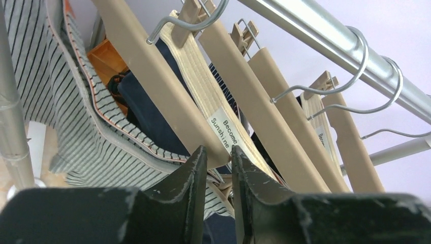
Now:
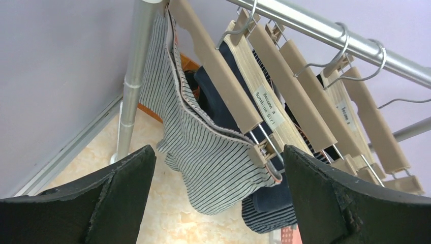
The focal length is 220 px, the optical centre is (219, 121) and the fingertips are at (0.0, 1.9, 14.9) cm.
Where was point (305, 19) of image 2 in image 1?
[306, 14]
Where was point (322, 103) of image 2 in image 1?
[306, 138]
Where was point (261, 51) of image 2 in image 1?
[220, 61]
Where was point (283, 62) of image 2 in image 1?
[255, 80]
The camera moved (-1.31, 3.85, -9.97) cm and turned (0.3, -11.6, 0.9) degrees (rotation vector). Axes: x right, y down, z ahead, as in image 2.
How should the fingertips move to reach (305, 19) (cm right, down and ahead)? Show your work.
Same point in image 1: (306, 14)
Lens distortion: small
Without the rotation = (306, 14) rotated by (-0.3, 11.6, -0.9) degrees = (361, 2)
Shift in x = 361 - 305 = 56 px
Pixels from centre = 361 - 219 = 142 px
Depth = (focal length * move right - pixels from centre * move ahead) / shift = (220 * (-1.31) - 142 * (-9.97)) / 56 = (-288.2 - (-1415.74)) / 56 = 1127.54 / 56 = 20.1 cm
Right of the camera ~ 8.0 cm
Down from the camera ~ -9.5 cm
Offset = (right, down, depth) - fingertips = (8.0, -9.5, 20.1) - (0.0, 1.9, 14.9) = (8.0, -11.4, 5.2) cm
Between the fingers? no
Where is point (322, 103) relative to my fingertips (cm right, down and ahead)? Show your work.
Same point in image 1: (306, 138)
Lens distortion: small
Without the rotation = (306, 138) rotated by (-0.3, 11.6, -0.9) degrees = (363, 139)
Shift in x = 363 - 322 = 41 px
Pixels from centre = 363 - 219 = 144 px
Depth = (focal length * move right - pixels from centre * move ahead) / shift = (220 * (-1.31) - 144 * (-9.97)) / 41 = (-288.2 - (-1435.68)) / 41 = 1147.48 / 41 = 28.0 cm
Right of the camera ~ 13.3 cm
Down from the camera ~ -2.3 cm
Offset = (right, down, depth) - fingertips = (13.3, -2.3, 28.0) - (0.0, 1.9, 14.9) = (13.3, -4.2, 13.1) cm
Between the fingers? no
